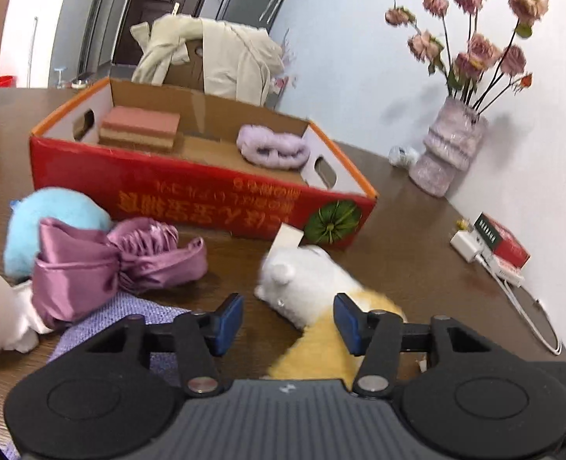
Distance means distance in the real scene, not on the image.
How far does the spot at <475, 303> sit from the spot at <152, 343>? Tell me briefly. Approximately 40.5 centimeters.
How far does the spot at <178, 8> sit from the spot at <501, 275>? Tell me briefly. Approximately 478.2 centimeters.
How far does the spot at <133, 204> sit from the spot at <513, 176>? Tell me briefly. Approximately 72.7 centimeters.
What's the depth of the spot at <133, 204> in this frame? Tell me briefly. Roughly 22.0 centimeters.
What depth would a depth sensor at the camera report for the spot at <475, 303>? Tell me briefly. The camera is 33.5 centimeters from the spot at <475, 303>.
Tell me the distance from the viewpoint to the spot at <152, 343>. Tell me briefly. That's 9.0 centimeters.
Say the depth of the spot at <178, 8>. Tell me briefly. 318.9 centimeters or so.
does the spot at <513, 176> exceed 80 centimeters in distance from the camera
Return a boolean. False
